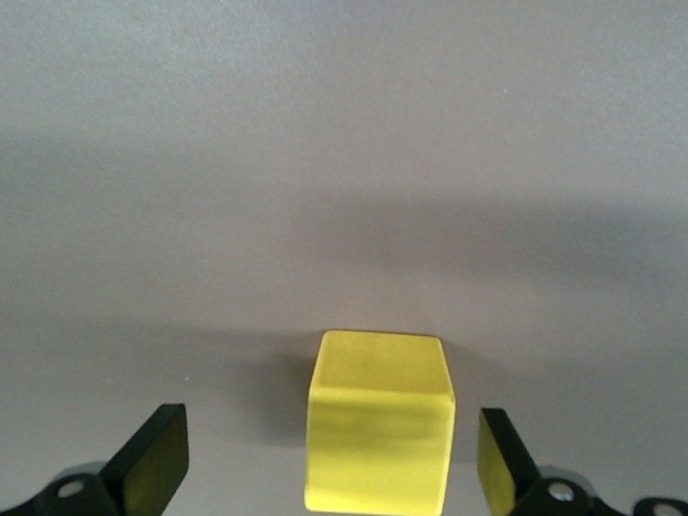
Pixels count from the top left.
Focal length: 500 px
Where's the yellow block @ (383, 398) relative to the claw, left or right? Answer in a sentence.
To reach the yellow block @ (383, 398), the hand has to go right.

